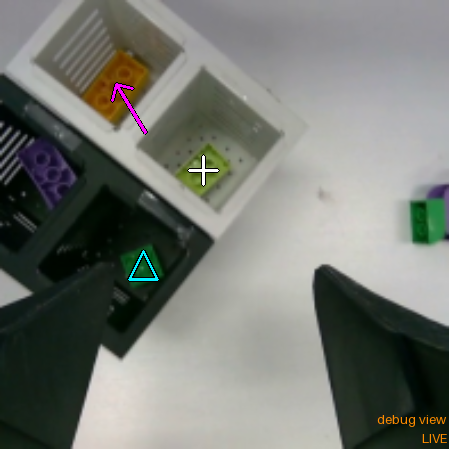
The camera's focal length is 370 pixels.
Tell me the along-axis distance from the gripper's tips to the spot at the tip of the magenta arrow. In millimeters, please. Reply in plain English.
Around 234 mm forward.
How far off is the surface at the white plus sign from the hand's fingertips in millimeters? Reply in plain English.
Distance is 204 mm.
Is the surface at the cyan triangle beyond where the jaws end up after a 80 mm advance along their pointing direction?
Yes
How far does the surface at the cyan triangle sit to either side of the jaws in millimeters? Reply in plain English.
70 mm to the left.
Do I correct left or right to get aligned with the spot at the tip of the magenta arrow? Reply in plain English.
Left, I think.
